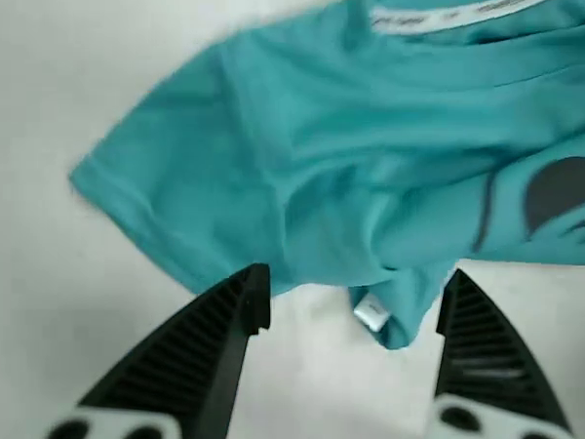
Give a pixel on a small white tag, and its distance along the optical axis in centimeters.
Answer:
[371,316], 24.1 centimeters

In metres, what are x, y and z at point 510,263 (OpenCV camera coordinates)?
(0.113, 0.023, 0.230)

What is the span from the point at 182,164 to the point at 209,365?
149mm

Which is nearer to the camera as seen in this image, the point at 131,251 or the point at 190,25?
the point at 190,25

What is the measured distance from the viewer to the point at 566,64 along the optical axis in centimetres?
20.3

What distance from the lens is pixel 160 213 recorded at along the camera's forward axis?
0.232 metres

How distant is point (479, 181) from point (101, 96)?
0.620ft

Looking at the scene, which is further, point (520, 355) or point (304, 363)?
point (304, 363)

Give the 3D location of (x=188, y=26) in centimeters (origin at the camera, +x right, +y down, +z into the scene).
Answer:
(-4.9, -9.0, 20.6)

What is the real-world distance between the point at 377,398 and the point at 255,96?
0.596 ft

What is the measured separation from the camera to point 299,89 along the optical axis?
211 mm

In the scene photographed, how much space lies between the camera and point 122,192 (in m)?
0.230

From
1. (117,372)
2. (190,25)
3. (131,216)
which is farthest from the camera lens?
(131,216)

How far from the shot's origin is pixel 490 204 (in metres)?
0.211

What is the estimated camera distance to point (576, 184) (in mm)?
211

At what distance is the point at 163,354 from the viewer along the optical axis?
9.3 cm

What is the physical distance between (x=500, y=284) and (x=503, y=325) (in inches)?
5.84

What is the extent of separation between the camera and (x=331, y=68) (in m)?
0.207
